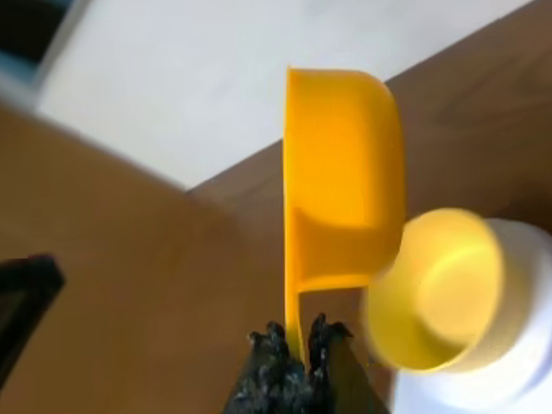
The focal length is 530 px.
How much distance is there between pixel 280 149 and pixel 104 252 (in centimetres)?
42.3

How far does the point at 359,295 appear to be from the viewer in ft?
1.822

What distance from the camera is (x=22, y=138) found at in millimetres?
1001

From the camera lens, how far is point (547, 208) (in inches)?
16.34

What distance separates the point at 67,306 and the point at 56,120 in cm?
36.0

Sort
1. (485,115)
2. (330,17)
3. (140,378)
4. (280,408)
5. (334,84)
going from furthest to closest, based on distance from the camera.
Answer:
(140,378) → (330,17) → (485,115) → (334,84) → (280,408)

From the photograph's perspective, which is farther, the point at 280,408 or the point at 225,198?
the point at 225,198

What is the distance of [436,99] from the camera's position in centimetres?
58.9

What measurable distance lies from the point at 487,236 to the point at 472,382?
10.0 centimetres

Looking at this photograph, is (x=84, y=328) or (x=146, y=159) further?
(x=146, y=159)

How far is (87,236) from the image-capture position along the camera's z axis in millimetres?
1030

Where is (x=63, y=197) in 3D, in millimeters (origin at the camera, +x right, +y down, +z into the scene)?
(-406, -20, 1020)

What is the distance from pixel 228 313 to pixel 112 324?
1.151ft

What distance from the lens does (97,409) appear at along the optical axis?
97.3 cm

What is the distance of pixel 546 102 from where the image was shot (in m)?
0.460

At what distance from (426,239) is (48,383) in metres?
0.789

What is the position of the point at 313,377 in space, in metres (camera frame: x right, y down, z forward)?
(0.006, 0.026, 0.082)

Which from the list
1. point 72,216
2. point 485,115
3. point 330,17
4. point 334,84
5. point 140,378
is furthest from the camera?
point 72,216

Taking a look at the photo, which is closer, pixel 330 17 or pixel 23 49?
pixel 330 17

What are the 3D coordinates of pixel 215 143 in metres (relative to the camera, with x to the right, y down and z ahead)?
(-0.108, -0.115, 0.948)

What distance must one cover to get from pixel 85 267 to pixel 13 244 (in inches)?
5.23

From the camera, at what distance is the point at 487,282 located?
38.3cm

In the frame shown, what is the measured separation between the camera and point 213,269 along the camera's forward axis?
0.883 metres
